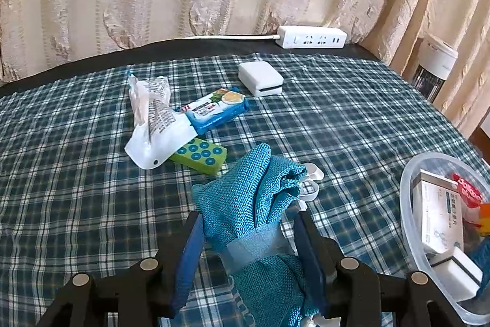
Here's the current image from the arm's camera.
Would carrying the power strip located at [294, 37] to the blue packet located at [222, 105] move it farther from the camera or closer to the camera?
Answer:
closer
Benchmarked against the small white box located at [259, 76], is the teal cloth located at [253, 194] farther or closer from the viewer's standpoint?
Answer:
closer
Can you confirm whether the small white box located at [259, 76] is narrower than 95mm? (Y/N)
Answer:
Y
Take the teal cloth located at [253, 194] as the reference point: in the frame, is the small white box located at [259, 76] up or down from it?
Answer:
up
